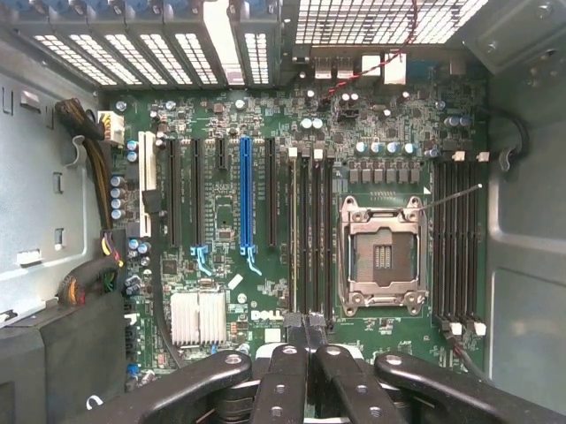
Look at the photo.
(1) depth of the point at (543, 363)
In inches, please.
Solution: 9.7
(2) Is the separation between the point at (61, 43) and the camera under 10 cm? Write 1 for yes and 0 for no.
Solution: 0
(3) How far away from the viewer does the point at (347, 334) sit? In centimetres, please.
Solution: 30.7
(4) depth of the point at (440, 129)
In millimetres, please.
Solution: 303
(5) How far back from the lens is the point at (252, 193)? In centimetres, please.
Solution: 30.2
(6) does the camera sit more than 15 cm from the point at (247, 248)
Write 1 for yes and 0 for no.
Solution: 1
